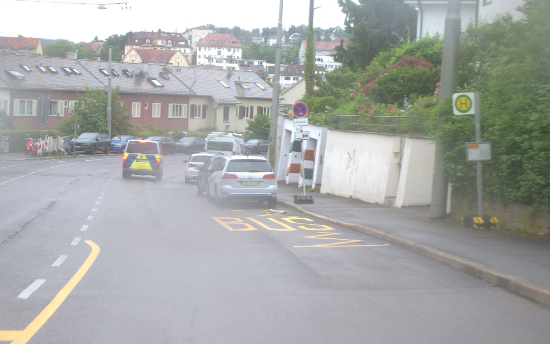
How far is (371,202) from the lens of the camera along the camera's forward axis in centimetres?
2818

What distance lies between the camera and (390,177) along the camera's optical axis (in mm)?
27227

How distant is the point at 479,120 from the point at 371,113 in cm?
1044

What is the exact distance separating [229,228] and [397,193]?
791cm

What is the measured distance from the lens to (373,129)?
31292mm

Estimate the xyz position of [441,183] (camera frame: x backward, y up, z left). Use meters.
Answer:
(-25.07, -0.39, -4.28)

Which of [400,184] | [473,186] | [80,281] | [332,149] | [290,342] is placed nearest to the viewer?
[290,342]

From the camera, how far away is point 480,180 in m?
19.7

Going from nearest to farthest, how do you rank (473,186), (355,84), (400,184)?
(473,186) < (400,184) < (355,84)

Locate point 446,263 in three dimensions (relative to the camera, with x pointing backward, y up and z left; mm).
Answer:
(-13677, -1314, -2415)

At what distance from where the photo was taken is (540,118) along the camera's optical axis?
54.3ft

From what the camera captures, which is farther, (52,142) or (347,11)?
(52,142)

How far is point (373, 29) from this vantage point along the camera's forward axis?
200ft

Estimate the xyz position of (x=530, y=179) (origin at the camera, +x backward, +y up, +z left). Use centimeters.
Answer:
(-1689, -19, -443)

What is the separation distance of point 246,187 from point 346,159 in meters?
6.87

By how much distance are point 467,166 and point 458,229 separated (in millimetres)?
2491

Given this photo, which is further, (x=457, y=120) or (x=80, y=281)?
(x=457, y=120)

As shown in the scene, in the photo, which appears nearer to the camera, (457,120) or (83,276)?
(83,276)

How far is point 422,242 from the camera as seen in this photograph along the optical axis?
15.8 metres

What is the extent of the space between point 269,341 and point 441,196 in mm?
17418

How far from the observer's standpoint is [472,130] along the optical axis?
65.3 ft

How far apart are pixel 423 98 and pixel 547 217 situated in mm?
15727

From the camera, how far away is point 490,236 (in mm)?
16929
